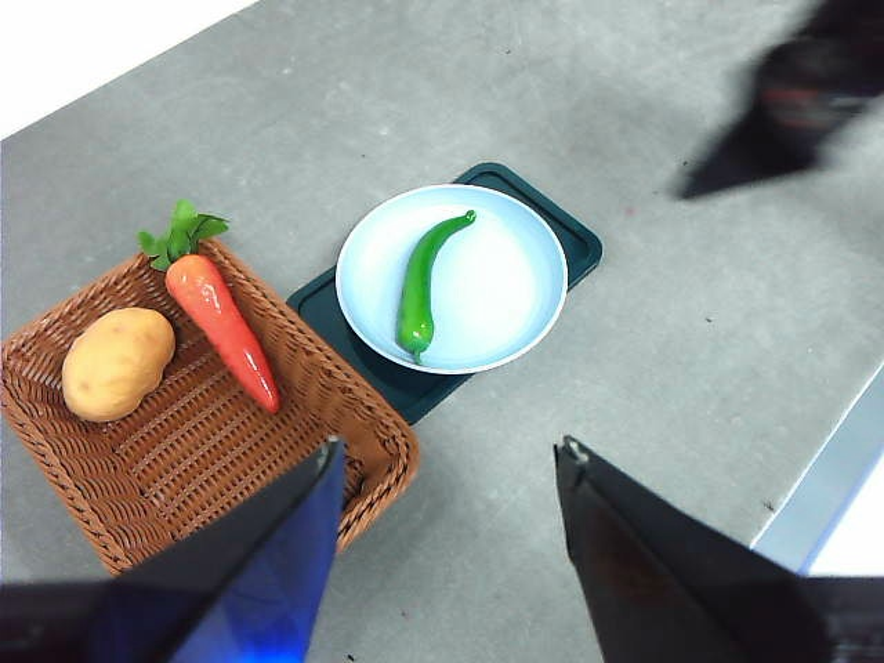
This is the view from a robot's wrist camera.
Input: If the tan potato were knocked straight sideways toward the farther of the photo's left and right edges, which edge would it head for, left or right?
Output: Right.
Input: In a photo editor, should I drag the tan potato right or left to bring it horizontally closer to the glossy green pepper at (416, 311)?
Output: Right.
